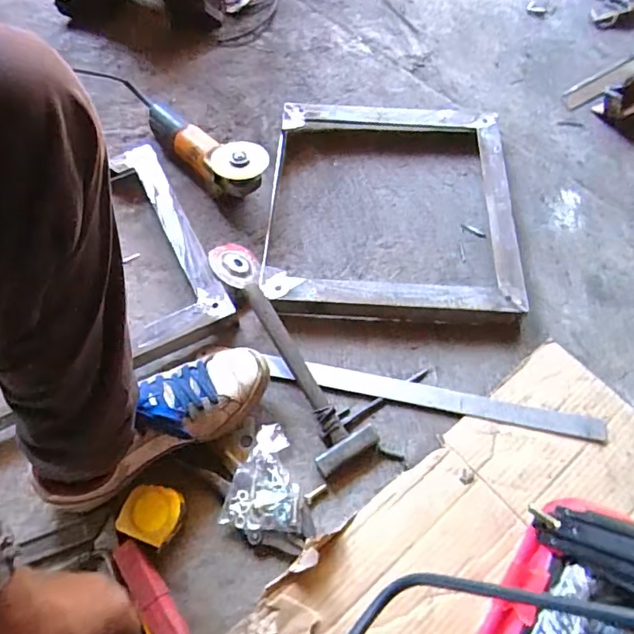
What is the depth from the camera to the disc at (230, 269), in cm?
73.5
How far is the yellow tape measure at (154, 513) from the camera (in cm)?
57.0
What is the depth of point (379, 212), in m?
0.773
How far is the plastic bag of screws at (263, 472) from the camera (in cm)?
59.2
